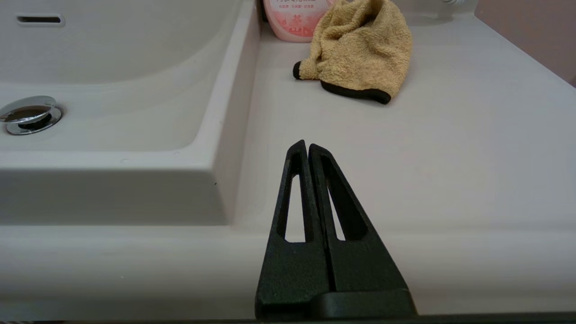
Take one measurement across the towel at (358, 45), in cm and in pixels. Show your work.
Real size ≈ 12.2 cm
Endpoints: (315, 28), (408, 65)
Size in pixels = sqrt((408 - 315)^2 + (65 - 28)^2) = 100 px
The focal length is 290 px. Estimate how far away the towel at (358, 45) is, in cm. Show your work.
Depth = focal length * real size / size in pixels = 290 * 12.2 / 100 = 35.4 cm
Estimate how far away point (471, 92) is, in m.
0.32
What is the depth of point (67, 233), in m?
0.20
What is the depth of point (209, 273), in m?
0.18
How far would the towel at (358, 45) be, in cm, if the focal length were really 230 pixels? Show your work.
Depth = focal length * real size / size in pixels = 230 * 12.2 / 100 = 28.1 cm
